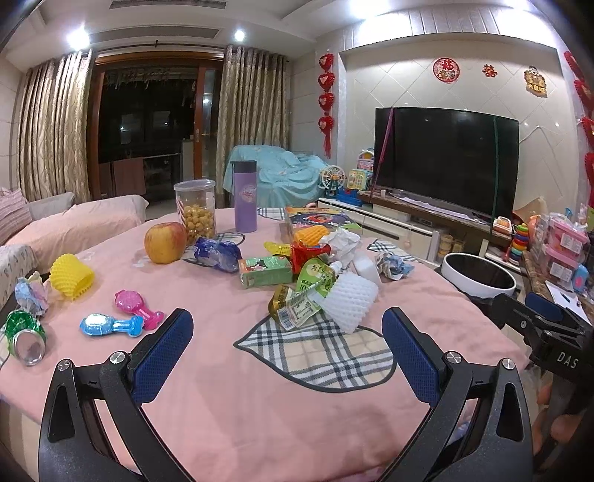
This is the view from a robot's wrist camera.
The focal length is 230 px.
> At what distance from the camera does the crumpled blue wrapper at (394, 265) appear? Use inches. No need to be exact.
16
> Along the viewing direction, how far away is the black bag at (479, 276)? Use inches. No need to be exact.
17
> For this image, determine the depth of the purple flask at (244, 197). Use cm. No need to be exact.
59
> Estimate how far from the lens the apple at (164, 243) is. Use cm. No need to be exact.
40
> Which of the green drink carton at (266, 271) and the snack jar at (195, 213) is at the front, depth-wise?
green drink carton
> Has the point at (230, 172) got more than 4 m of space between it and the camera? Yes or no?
No.
